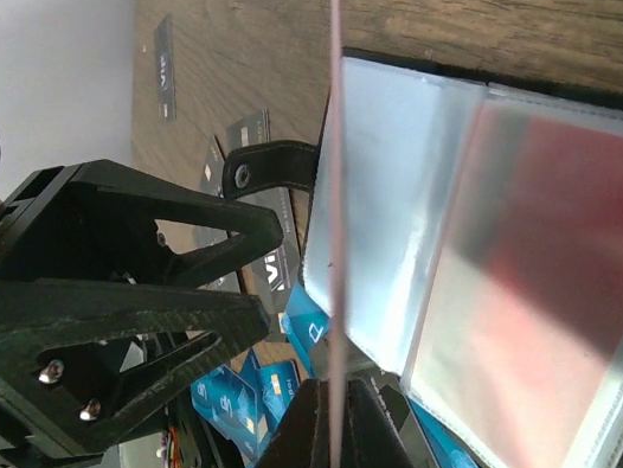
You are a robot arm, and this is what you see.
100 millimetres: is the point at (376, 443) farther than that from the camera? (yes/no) no
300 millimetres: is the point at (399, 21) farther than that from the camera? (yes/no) no
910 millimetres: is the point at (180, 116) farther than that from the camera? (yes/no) no
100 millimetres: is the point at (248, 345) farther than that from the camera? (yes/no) yes
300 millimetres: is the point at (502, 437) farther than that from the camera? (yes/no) no
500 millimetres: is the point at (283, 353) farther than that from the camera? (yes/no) no
